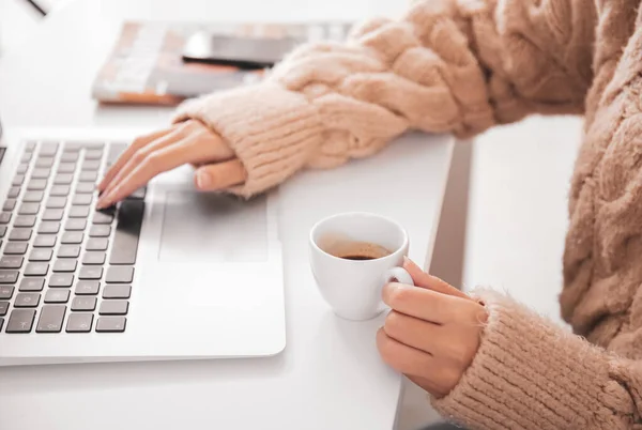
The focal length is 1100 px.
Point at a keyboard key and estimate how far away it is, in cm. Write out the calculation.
Location: (127, 232)
Edge pixels: (120, 263), (134, 200)
Apparent size = √((134 − 120)² + (263 − 200)²) = 65 px
True size ≈ 4.8 cm
Distance = focal length × true size ÷ apparent size = 1100 × 4.8 ÷ 65 = 81.2 cm
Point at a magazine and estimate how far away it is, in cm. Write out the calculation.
Location: (182, 79)
Edge pixels: (94, 81), (349, 26)
Apparent size = √((349 − 94)² + (81 − 26)²) = 261 px
True size ≈ 24.3 cm
Distance = focal length × true size ÷ apparent size = 1100 × 24.3 ÷ 261 = 102.4 cm
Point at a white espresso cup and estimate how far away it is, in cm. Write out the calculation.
Location: (357, 273)
Edge pixels: (350, 319), (364, 213)
Apparent size = √((364 − 350)² + (319 − 213)²) = 107 px
True size ≈ 7.2 cm
Distance = focal length × true size ÷ apparent size = 1100 × 7.2 ÷ 107 = 74.0 cm
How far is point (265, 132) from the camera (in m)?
0.866
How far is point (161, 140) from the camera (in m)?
0.872
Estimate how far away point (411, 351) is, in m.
0.713
